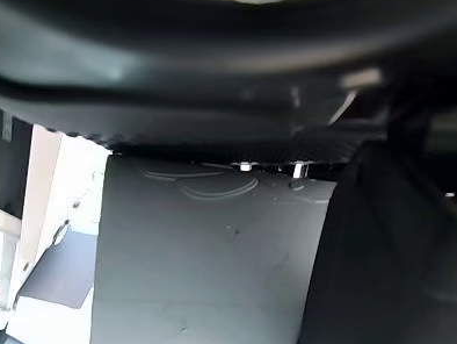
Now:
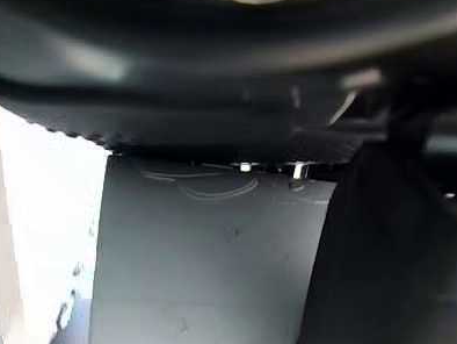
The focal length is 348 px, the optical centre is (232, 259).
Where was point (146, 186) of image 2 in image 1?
moved
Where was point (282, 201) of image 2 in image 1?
moved
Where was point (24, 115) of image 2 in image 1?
on the gripper
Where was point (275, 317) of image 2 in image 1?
moved
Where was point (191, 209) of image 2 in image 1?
moved
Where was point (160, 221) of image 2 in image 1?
moved
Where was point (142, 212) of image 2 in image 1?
moved
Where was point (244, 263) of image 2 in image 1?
moved
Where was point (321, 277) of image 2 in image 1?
on the gripper
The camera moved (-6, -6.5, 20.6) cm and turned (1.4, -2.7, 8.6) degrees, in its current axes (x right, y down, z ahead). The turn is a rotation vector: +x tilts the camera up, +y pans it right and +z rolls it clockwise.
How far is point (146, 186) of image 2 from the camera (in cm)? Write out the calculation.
In image 1: it moved, so can't triangulate
Depth ≈ 7.7 cm
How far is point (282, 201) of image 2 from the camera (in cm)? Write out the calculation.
In image 1: it moved, so can't triangulate
Depth ≈ 7.8 cm
